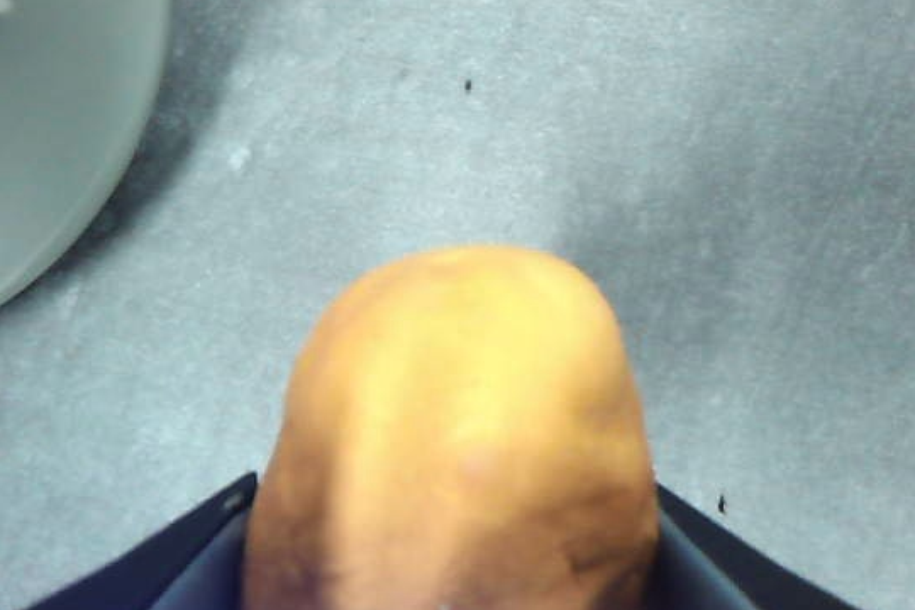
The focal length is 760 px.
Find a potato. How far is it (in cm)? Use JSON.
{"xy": [458, 448], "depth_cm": 8.7}
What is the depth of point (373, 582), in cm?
8.6
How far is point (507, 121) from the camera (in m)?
0.27
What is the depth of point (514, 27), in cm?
27.2
